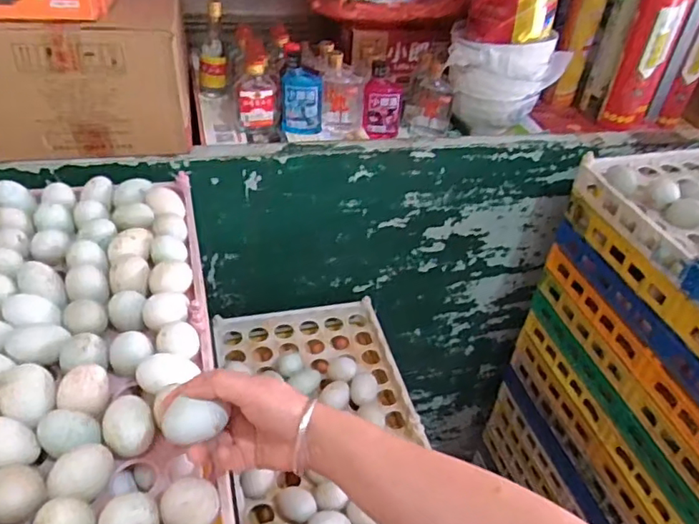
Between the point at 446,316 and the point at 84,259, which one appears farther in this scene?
the point at 446,316

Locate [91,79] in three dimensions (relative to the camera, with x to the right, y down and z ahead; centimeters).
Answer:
(-33.4, -23.4, 77.1)

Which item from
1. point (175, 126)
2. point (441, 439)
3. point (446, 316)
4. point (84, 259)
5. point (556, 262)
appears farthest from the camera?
point (441, 439)

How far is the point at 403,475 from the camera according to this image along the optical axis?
391 mm

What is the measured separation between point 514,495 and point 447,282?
75.0 centimetres

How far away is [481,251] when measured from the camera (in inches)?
42.16

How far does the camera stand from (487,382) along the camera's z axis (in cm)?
132.1

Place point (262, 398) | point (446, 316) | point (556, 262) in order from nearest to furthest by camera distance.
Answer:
point (262, 398) → point (556, 262) → point (446, 316)

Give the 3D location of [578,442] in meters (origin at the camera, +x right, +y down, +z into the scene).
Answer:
(0.414, 0.327, 0.989)

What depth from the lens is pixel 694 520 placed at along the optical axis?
0.755 metres

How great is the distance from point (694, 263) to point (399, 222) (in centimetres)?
45.8

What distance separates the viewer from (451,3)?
974mm

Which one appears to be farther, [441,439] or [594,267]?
[441,439]

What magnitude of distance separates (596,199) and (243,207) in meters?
0.558

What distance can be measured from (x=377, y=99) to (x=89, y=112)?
440 mm

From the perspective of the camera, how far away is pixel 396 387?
36.03 inches

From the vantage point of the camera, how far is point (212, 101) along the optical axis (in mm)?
1047

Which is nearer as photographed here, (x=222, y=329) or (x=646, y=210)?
(x=646, y=210)

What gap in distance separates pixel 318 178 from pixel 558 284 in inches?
18.37

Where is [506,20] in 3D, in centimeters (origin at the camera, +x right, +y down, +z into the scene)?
(24.7, -37.5, 91.8)

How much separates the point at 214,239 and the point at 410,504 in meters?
0.661

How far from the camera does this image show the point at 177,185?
2.674ft

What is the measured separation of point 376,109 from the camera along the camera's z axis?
983mm
